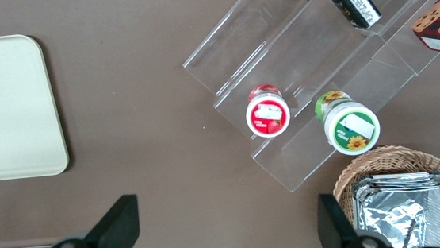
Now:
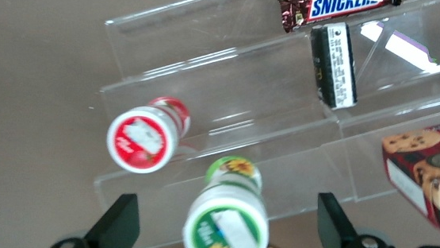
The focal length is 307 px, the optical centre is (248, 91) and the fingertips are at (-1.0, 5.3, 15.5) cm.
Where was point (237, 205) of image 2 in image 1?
[350, 110]
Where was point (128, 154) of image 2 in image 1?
[265, 128]
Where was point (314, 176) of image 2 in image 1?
[381, 76]
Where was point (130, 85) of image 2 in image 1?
[230, 93]
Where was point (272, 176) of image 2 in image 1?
[355, 91]
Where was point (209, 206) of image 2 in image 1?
[335, 120]
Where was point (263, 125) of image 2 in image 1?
[327, 66]
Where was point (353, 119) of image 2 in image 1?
[386, 25]
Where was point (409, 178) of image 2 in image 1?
out of view
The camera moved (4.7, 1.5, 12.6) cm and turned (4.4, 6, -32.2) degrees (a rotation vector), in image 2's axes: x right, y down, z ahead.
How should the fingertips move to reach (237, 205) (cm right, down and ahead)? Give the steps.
Match in image 1: (350, 110)
Lens distortion: small
Without the rotation = (350, 110) rotated by (-4.4, -6, 32.2) degrees = (286, 174)
Disparity in x = 286 - 237 = 49 px
Pixels from centre = 286 - 248 = 38 px
Depth = (focal length × move right - pixels from centre × move ahead) / disparity = (307 × 4.7 - 38 × 12.6) / 49 = (1442.9 - 478.8) / 49 = 964.1 / 49 = 19.7 cm
Right of the camera = (x - centre x) × depth / focal length = (237 - 248) × 19.7 / 307 = -0.7 cm
Down from the camera = (y - centre y) × depth / focal length = (205 - 91) × 19.7 / 307 = 7.3 cm
From the fingertips = (right, down, depth) - fingertips = (-0.7, 7.3, 19.7) - (-1.0, 5.3, 15.5) = (0.3, 2.0, 4.2) cm
Between the fingers? no
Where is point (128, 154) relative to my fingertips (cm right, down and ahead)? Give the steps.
Match in image 1: (265, 128)
Lens distortion: small
Without the rotation = (265, 128) rotated by (-4.4, -6, 32.2) degrees = (205, 146)
Disparity in x = 205 - 128 = 77 px
Pixels from centre = 205 - 248 = -43 px
Depth = (focal length × move right - pixels from centre × move ahead) / disparity = (307 × 4.7 - (-43) × 12.6) / 77 = (1442.9 - (-541.8)) / 77 = 1984.7 / 77 = 25.8 cm
Right of the camera ≈ -10.2 cm
Down from the camera ≈ 5.4 cm
From the fingertips = (right, down, depth) - fingertips = (-10.2, 5.4, 25.8) - (-1.0, 5.3, 15.5) = (-9.2, 0.1, 10.3) cm
Between the fingers? no
